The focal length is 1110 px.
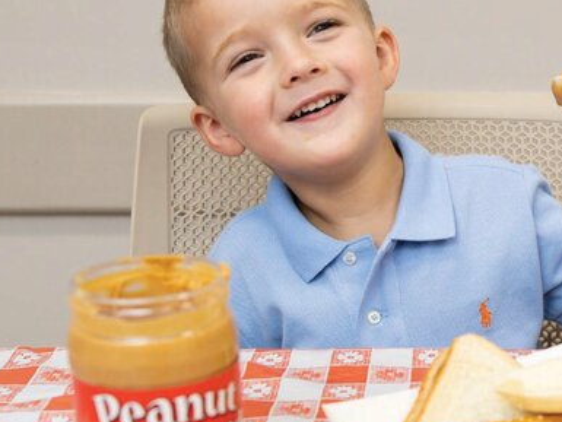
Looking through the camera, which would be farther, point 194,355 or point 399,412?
point 399,412

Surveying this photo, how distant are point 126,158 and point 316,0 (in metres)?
0.77

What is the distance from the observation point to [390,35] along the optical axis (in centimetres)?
135

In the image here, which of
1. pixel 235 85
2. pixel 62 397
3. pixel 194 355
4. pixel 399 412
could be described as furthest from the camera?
pixel 235 85

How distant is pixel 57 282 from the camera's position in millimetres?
2044

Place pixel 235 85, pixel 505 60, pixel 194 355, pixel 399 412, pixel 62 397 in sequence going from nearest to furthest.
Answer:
pixel 194 355
pixel 399 412
pixel 62 397
pixel 235 85
pixel 505 60

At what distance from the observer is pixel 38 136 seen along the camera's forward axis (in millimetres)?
1915

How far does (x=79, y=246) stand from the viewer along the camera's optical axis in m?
2.01

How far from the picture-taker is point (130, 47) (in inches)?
73.9

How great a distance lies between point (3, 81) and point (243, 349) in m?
0.99

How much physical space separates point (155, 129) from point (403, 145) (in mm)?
306

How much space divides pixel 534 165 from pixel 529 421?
693 millimetres

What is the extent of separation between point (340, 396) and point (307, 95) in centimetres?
40

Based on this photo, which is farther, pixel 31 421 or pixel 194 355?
pixel 31 421

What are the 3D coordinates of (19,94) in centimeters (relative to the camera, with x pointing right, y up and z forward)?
(-43, 19, 193)

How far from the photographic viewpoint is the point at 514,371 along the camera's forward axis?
0.76 meters

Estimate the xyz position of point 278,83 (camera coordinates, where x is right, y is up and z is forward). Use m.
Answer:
(0.00, 0.13, 1.19)

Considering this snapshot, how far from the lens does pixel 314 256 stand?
1.26 metres

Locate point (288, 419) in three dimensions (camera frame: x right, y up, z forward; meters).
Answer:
(0.01, -0.16, 0.87)

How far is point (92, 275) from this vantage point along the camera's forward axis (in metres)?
0.69

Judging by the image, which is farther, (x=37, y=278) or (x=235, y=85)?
(x=37, y=278)

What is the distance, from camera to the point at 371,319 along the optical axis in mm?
1229

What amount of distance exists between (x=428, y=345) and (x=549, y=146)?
304 mm
